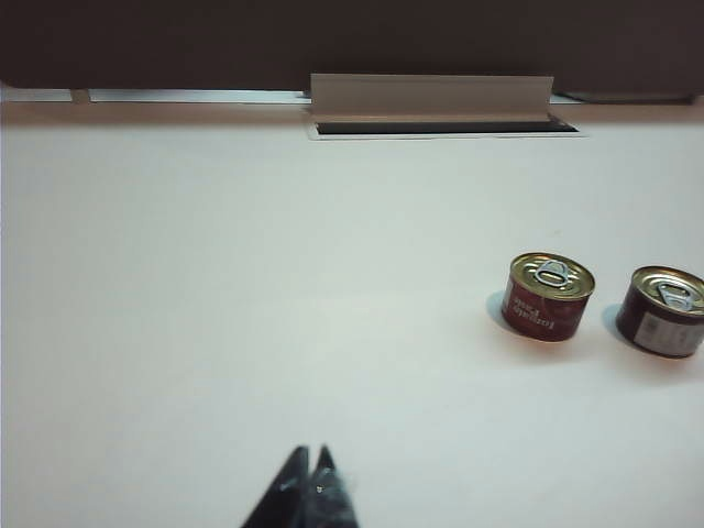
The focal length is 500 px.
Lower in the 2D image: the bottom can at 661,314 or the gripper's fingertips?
the gripper's fingertips
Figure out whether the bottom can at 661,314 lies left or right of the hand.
right
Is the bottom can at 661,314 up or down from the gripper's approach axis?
down
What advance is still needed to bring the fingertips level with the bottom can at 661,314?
around 20.2 centimeters
